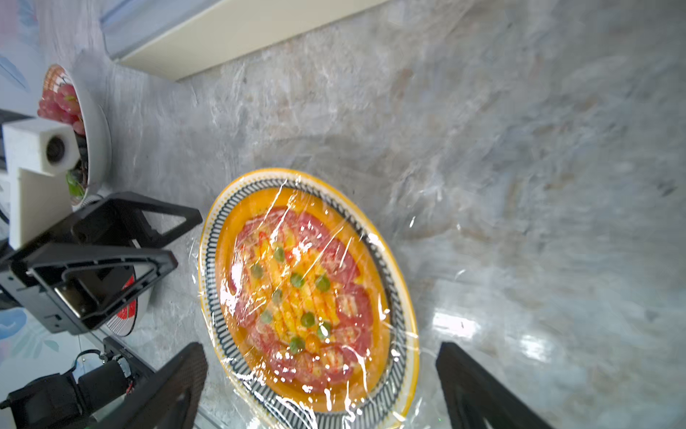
The camera is separated from the spot at pixel x=582, y=306 by 13.8 cm.
From the lens, the spot at pixel x=66, y=101 is about 32.3 cm away.
The spot at pixel x=511, y=418 has a depth from the camera of 6.2 cm.
Of the spot at pixel x=128, y=135 and the spot at pixel x=269, y=384, the one with the larger depth is the spot at pixel x=128, y=135.
The picture puts the spot at pixel x=52, y=285 at a depth of 15.2 cm.
